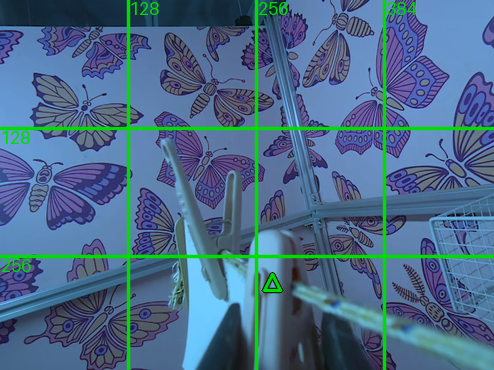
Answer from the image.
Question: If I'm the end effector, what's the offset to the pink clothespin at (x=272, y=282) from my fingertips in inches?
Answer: left 0.1, up 1.0, back 0.3

